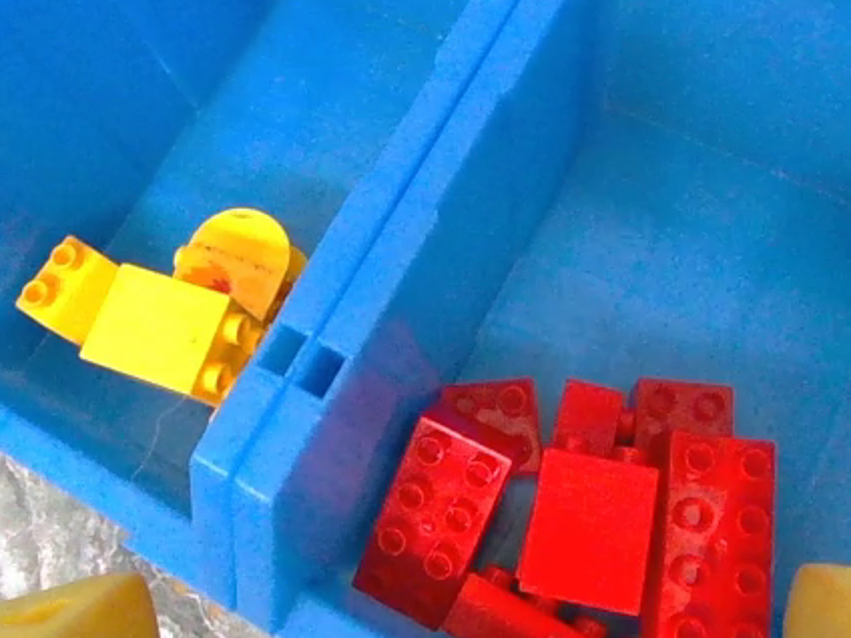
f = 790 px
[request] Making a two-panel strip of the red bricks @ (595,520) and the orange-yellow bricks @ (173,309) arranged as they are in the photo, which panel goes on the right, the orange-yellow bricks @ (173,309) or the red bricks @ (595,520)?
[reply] The red bricks.
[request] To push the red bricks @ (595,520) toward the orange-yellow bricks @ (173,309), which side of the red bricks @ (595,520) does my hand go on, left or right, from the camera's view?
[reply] Right.
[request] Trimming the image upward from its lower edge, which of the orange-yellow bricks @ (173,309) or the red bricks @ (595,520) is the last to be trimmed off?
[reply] The orange-yellow bricks.
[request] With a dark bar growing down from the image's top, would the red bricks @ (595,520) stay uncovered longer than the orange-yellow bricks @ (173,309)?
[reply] Yes.
